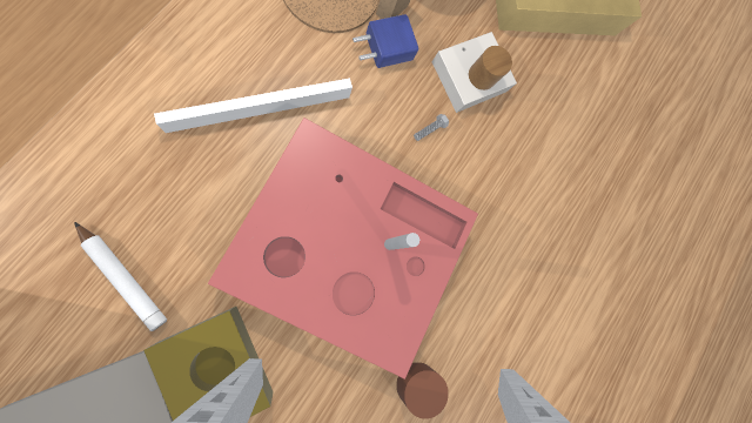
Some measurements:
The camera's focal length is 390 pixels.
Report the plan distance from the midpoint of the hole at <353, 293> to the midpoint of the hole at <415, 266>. 2.3 inches
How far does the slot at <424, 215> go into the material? 0.4 inches
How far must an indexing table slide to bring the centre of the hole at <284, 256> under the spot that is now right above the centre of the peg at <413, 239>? 3.4 inches
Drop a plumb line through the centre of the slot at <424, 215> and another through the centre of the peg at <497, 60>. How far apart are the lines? 6.3 inches
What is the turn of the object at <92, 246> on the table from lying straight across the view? 51°
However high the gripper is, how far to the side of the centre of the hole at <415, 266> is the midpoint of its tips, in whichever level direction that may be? 3.1 inches
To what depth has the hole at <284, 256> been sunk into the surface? 0.7 inches
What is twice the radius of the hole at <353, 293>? 1.4 inches
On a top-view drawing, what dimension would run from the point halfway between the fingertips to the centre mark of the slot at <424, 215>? 4.3 inches
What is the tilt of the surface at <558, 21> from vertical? 0°
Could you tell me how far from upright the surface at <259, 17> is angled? 90°
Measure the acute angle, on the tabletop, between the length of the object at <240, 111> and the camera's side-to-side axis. 16°
